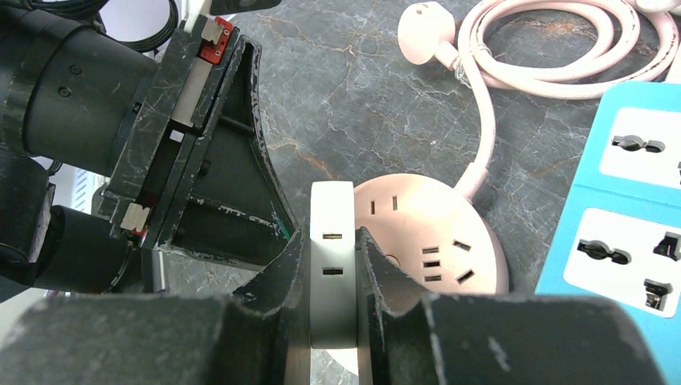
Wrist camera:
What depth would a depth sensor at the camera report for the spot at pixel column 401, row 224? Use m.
0.172

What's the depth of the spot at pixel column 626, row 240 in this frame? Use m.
0.133

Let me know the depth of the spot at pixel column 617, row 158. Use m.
0.145

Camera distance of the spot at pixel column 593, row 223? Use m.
0.140

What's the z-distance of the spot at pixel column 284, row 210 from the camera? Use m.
0.176

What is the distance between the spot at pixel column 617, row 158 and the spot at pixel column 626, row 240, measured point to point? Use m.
0.035

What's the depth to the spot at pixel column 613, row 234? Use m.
0.135

